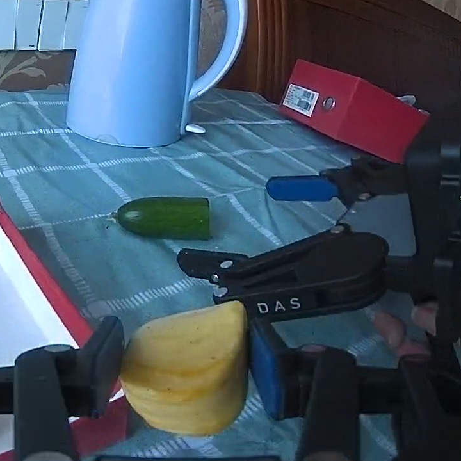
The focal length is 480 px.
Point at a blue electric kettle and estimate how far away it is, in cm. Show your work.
Position in the image: (133, 75)
Edges: (79, 40), (235, 58)
Apparent span = √((235 − 79)² + (58 − 40)²) = 157 px
True span ≈ 18.6 cm
Depth = focal length × true span ÷ apparent span = 480 × 18.6 ÷ 157 = 56.9 cm
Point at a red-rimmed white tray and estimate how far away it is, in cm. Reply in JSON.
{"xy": [12, 308], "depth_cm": 26.9}
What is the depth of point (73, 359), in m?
0.101
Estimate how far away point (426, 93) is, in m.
1.479
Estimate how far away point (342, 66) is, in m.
1.133
